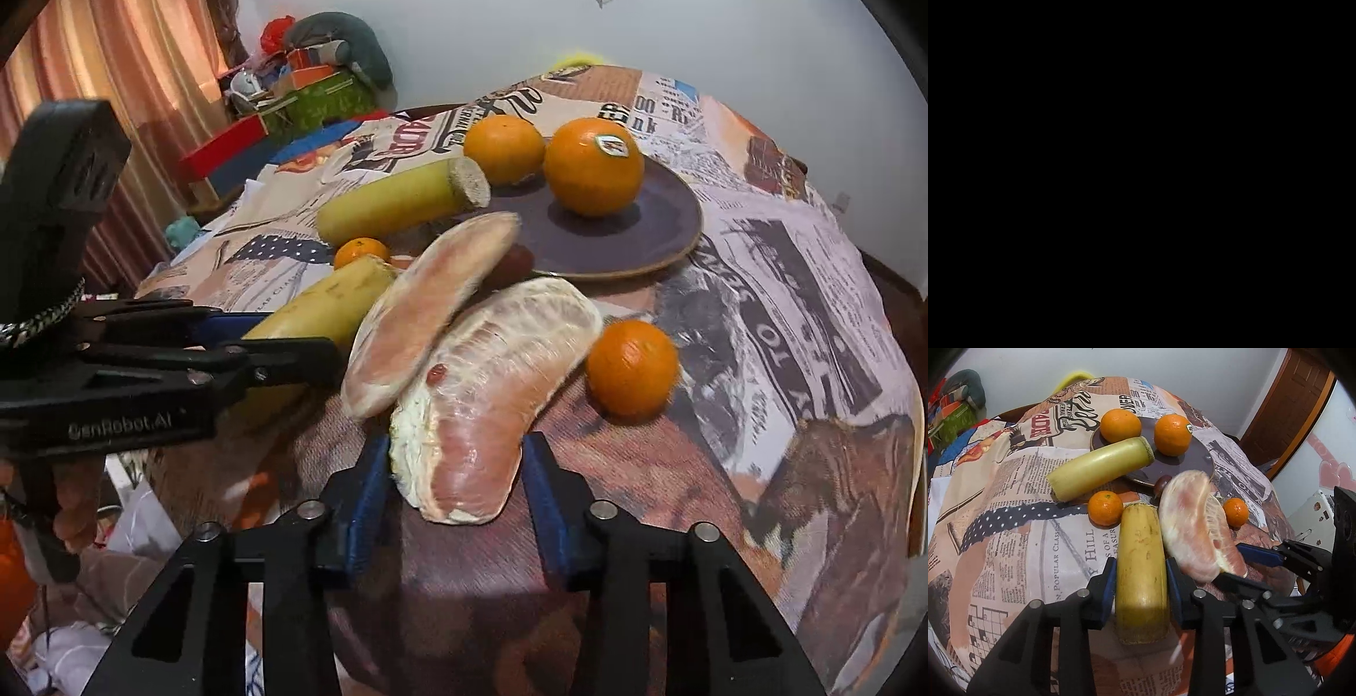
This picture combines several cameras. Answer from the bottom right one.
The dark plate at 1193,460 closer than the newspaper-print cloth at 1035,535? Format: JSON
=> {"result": false}
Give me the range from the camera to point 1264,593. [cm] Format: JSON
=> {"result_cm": 9.0}
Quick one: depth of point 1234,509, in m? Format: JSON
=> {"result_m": 0.176}
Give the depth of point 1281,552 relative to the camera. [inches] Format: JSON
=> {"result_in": 4.9}
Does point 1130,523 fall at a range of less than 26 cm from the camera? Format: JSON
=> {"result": true}
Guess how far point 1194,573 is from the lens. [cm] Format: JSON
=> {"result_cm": 12.1}
